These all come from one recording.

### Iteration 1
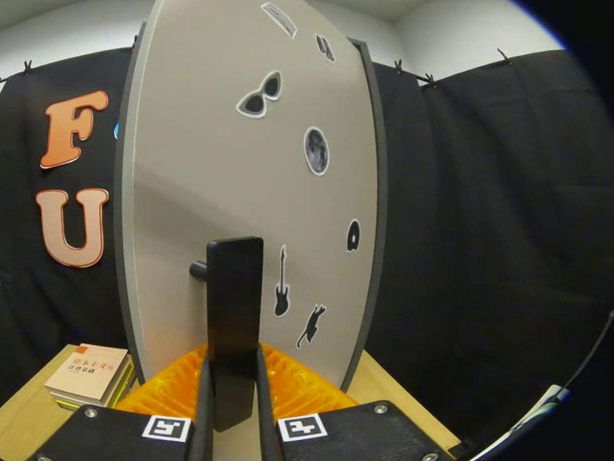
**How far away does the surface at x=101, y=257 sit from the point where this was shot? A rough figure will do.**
approx. 22 inches

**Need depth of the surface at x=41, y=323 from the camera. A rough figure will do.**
approx. 19 inches

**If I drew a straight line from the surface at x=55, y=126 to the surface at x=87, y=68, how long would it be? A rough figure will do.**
approx. 10 inches


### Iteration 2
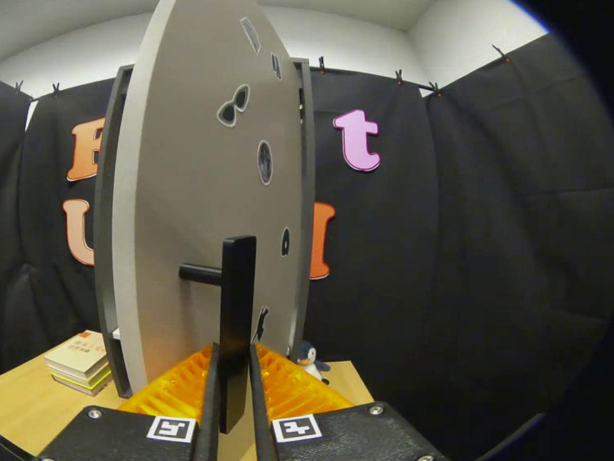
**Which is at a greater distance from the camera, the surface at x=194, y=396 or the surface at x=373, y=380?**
the surface at x=373, y=380

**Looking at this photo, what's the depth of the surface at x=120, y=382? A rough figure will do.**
approx. 16 inches

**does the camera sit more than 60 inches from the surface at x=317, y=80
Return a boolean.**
false

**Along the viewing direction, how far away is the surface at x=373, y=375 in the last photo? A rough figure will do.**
approx. 37 inches


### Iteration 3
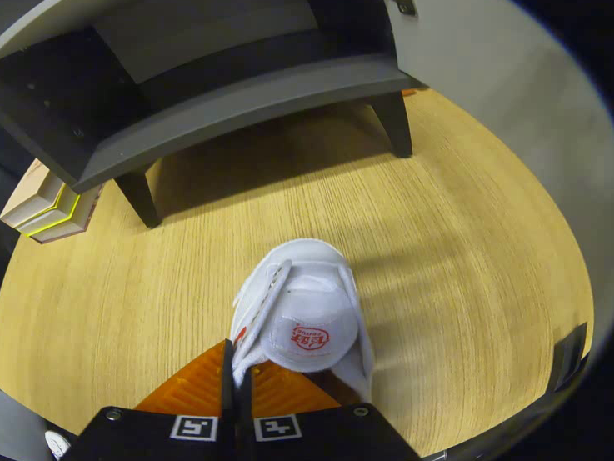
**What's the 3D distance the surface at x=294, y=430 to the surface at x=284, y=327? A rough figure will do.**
approx. 3 inches

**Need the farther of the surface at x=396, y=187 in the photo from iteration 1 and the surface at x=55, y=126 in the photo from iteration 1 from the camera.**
the surface at x=396, y=187 in the photo from iteration 1

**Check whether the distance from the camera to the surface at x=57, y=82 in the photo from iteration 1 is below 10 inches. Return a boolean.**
false

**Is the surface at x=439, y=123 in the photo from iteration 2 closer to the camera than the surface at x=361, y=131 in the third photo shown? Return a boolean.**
false

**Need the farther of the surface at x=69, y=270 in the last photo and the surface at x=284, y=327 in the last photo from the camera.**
the surface at x=69, y=270 in the last photo

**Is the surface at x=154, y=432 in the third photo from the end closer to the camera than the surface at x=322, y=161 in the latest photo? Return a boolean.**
true

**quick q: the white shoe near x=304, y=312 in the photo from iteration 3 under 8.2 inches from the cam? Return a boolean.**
true

